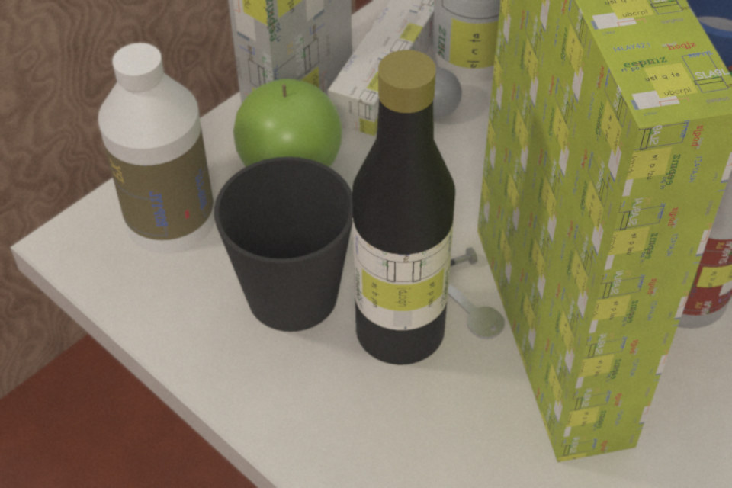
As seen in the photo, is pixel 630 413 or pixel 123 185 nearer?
pixel 630 413

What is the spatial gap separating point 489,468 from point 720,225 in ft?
0.666

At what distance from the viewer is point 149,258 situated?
81.8cm

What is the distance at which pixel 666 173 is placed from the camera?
20.35 inches

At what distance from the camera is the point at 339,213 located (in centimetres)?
75.5

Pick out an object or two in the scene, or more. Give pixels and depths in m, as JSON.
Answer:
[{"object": "bottle", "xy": [402, 219], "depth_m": 0.650}, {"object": "key", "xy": [479, 316], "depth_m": 0.780}]

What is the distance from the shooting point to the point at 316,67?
895 millimetres

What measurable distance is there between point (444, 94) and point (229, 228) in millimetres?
220

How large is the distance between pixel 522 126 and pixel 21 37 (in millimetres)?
719

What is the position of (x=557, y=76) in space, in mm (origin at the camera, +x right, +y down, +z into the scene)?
(97, -85, 590)

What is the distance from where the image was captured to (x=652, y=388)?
66.5cm

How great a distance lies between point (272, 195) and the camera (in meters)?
0.770

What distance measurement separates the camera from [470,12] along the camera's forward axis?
34.50 inches

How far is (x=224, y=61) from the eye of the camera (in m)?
1.480

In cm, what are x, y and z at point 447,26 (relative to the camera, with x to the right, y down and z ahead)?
(6.3, -16.8, 89.8)

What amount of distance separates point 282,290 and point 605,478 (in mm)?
230

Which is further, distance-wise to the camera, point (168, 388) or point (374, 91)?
point (374, 91)

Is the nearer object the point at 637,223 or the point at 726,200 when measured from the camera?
the point at 637,223
